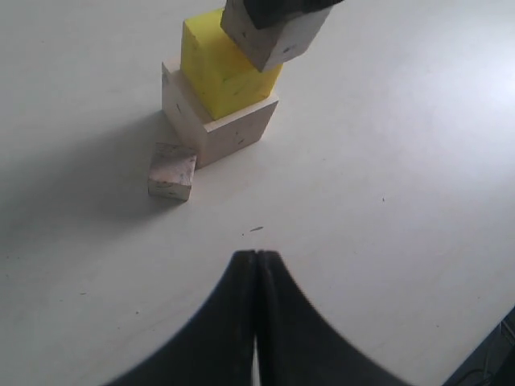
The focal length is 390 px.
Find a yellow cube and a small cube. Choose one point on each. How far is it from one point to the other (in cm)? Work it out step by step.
Yellow cube: at (228, 84), depth ≈ 30.2 cm
Small cube: at (172, 165), depth ≈ 36.1 cm
Gap in the image plane ≈ 8.1 cm
Depth gap = 36.1 − 30.2 = 5.9 cm
Distance = √(gap in the image plane² + depth gap²) = √(8.1² + 5.9²) = 10.0 cm
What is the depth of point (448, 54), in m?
0.556
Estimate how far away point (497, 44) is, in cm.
58.6
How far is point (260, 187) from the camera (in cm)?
41.4
